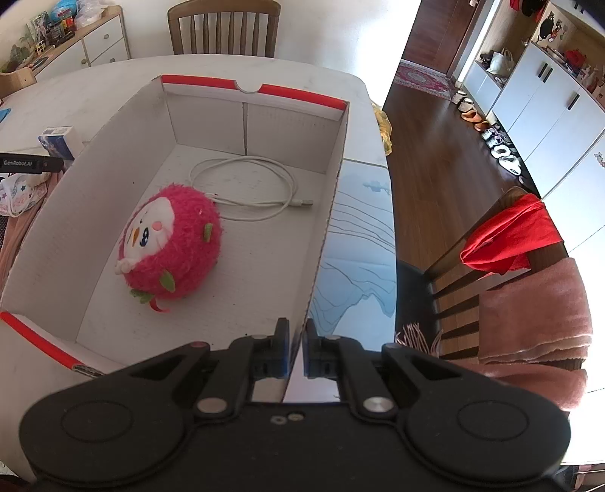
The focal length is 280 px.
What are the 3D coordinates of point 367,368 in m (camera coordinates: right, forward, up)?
(0.020, 0.074, -0.031)

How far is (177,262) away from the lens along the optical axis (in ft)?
0.605

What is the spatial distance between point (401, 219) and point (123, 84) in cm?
120.4

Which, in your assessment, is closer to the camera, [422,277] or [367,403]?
[367,403]

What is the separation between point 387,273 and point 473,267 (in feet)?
0.999

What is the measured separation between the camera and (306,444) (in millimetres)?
46

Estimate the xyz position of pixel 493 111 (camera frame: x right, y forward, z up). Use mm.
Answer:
(1698, 1723, 1257)

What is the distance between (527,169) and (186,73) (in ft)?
7.341

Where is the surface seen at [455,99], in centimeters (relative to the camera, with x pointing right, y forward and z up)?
(143.6, 193.4, 142.5)

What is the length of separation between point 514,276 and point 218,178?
515 mm

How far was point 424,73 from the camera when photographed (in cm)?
214.5

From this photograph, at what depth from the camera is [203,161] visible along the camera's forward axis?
314mm

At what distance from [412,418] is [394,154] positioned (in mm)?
1648

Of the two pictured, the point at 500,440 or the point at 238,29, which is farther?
the point at 238,29

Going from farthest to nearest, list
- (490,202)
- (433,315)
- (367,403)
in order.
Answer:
(490,202) → (433,315) → (367,403)

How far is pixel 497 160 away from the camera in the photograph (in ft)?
5.445

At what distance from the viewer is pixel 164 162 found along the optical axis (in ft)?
1.021

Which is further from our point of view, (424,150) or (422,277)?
(424,150)

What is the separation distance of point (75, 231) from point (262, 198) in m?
0.197

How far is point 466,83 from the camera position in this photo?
203.8cm

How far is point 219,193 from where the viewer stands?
299 millimetres

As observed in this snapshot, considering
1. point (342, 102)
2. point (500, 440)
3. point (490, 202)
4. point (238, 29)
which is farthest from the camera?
point (490, 202)

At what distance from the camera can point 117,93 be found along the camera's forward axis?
0.389 meters
